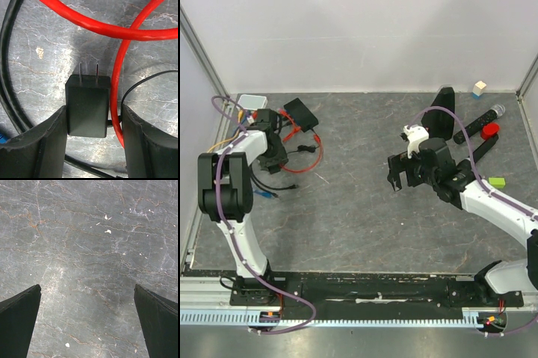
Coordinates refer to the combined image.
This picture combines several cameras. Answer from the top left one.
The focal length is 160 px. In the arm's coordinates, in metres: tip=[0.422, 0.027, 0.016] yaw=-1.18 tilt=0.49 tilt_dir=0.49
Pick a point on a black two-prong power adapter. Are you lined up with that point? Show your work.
Black two-prong power adapter: pixel (88, 105)
Where the gripper would land: (95, 109)
Gap right in the image ~ -0.005 m
Gap up in the image ~ 0.015 m
Image right, in the arm's axes = (cos(yaw), sin(yaw)) = (cos(-1.18), sin(-1.18)) = (0.381, -0.925)
Image up, in the arm's axes = (-sin(yaw), cos(yaw)) = (0.925, 0.381)
Move = gap right * image right + gap up * image up = -0.005 * (0.381, -0.925) + 0.015 * (0.925, 0.381) = (0.012, 0.010) m
New position = tip + move = (0.422, 0.027) + (0.012, 0.010) = (0.434, 0.037) m
Length of the move = sqrt(0.012**2 + 0.010**2) = 0.016 m
Lined up (within 0.02 m)? 0.016 < 0.02, so yes
